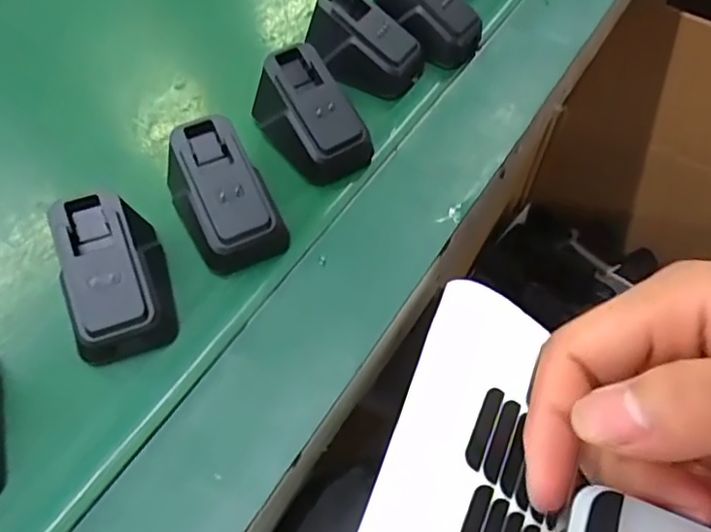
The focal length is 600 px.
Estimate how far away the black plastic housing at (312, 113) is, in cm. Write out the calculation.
Opposite edges: (266, 57), (346, 176)
True size ~ 7.5 cm
Size in pixels = sqrt((346 - 266)**2 + (176 - 57)**2) = 143 px
Distance from the camera = focal length * true size / size in pixels = 600 * 7.5 / 143 = 31.5 cm
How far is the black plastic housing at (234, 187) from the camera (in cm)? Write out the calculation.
Opposite edges: (184, 123), (253, 264)
True size ~ 7.5 cm
Size in pixels = sqrt((253 - 184)**2 + (264 - 123)**2) = 157 px
Distance from the camera = focal length * true size / size in pixels = 600 * 7.5 / 157 = 28.7 cm
